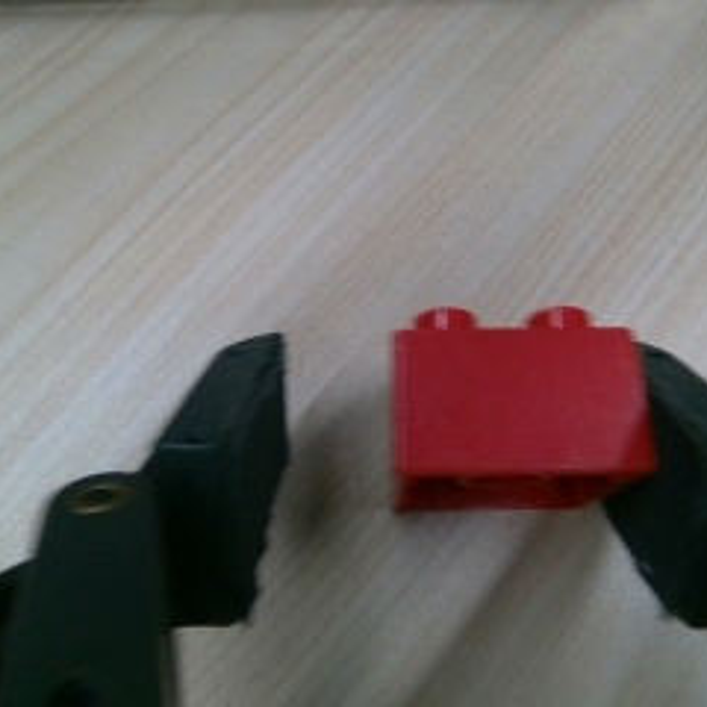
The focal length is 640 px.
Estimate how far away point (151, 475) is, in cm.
6.8
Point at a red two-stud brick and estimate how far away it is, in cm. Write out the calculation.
Location: (516, 413)
Edges: (392, 410), (645, 405)
Span in pixels = √((645 - 392)² + (410 - 405)²) = 253 px
Actual span ≈ 3.1 cm
Depth = focal length × actual span / span in pixels = 640 × 3.1 / 253 = 7.8 cm
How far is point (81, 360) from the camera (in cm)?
11.6
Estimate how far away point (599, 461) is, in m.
0.075
